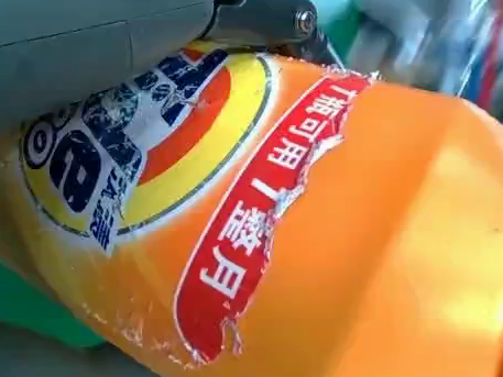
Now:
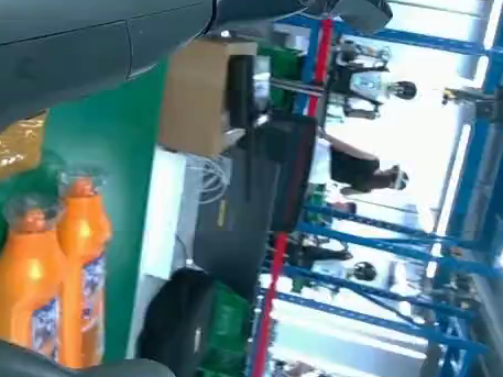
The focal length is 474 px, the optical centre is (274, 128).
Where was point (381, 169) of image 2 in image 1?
out of view
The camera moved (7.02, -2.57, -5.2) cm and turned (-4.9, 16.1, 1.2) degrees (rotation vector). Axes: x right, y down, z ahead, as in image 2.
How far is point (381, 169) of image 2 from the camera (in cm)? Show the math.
In image 1: out of view, so can't triangulate
Depth by eye ~ 283.7 cm
